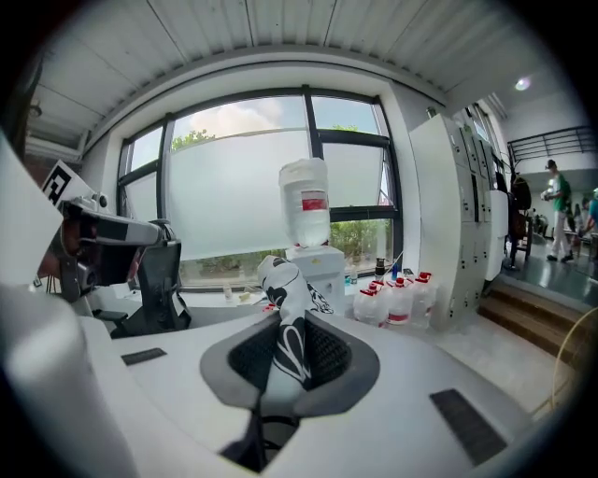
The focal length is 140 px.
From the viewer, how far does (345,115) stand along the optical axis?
1.283m

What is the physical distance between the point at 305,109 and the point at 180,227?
1.828 m

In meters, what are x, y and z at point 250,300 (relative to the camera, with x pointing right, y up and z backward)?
(-0.395, -0.522, -1.177)

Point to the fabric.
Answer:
(285, 281)

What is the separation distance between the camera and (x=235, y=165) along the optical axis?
1249 millimetres

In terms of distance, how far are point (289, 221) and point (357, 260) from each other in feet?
3.853

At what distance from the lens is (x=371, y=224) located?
59.59 inches

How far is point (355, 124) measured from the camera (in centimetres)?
131.1

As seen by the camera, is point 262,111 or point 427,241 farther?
point 262,111

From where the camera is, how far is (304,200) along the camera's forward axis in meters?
0.694

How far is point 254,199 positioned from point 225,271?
0.826 metres

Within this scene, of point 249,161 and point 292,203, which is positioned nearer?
point 292,203

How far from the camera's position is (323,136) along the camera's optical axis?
1.209 metres

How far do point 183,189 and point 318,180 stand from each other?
144.5 centimetres

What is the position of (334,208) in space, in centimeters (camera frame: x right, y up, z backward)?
(38.5, 31.9, -132.4)

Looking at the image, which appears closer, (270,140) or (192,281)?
(270,140)

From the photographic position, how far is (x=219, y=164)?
123.5 cm

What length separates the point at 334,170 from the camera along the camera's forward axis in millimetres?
1348
